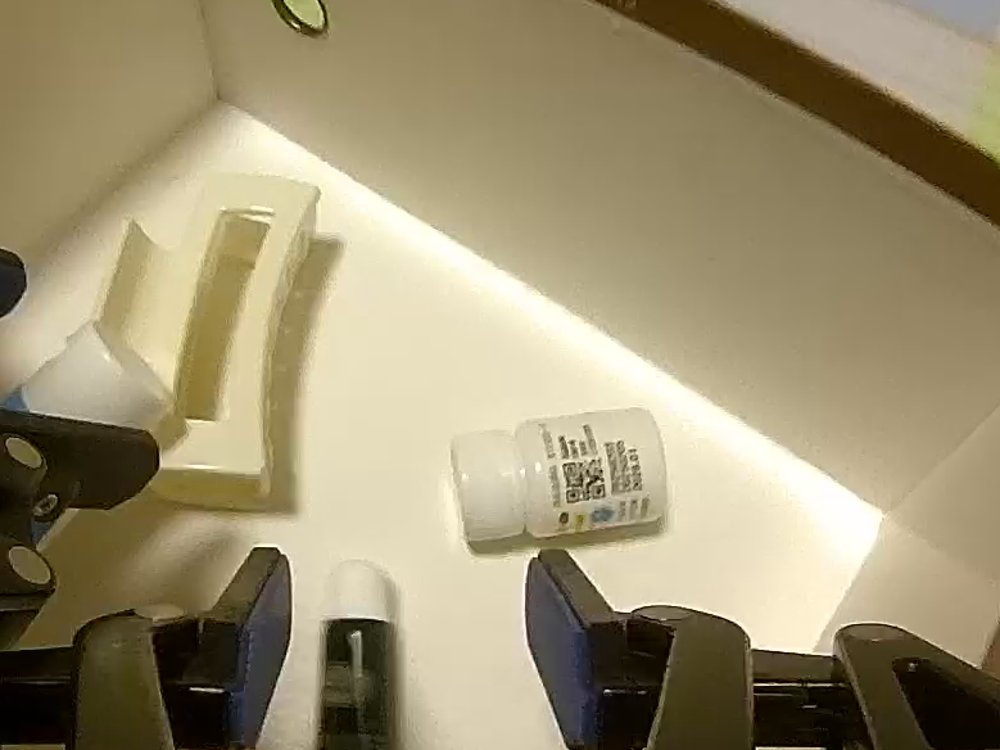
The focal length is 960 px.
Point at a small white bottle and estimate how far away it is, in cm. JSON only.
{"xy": [562, 475], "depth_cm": 20.2}
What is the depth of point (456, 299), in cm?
24.9
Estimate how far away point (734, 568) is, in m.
0.203
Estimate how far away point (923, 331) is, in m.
0.172
